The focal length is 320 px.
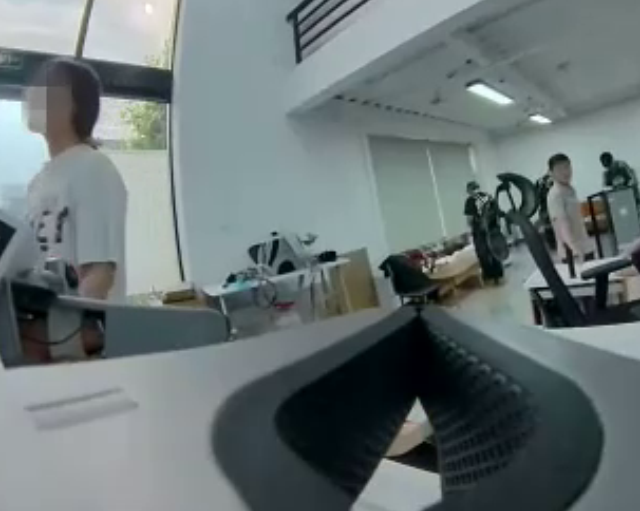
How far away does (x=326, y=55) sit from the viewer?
256.0cm

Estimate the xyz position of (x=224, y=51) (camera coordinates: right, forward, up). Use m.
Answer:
(-1.082, 2.860, 1.956)

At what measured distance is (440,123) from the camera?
15.735 feet

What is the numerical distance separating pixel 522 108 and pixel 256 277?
14.068ft

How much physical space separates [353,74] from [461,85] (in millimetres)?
1749

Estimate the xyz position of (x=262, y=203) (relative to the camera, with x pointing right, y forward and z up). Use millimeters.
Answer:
(-558, 3162, 481)

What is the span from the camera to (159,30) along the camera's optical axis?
2658 millimetres

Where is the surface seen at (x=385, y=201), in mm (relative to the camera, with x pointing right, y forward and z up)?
(851, 4161, 693)

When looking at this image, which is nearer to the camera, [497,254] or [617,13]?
[617,13]

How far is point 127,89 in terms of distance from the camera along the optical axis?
2576mm

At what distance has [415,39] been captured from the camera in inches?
72.68

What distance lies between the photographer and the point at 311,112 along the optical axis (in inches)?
134.85

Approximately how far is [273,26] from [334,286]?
289.2 cm

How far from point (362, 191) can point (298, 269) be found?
5.544 feet

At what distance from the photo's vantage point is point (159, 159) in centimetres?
284.8

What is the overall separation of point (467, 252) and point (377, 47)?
309.9 centimetres

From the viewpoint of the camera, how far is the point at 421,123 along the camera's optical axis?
452.5 centimetres

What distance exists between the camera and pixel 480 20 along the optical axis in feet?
6.210

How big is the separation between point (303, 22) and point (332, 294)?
114.95 inches

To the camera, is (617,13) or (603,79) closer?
(617,13)

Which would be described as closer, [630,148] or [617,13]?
[617,13]
